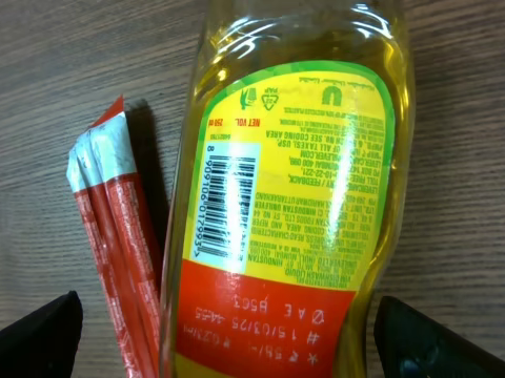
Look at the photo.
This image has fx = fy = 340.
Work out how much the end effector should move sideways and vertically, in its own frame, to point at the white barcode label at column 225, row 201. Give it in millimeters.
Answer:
1 left and 32 up
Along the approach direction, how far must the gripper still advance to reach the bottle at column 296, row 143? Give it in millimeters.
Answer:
6
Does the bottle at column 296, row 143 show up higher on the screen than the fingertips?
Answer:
yes
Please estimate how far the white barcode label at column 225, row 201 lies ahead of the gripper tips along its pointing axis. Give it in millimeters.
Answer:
5
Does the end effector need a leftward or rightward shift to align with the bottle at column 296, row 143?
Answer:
right
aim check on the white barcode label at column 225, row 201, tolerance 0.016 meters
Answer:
no
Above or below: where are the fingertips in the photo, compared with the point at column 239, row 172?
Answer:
below
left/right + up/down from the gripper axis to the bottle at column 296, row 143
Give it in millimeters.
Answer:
16 right and 47 up
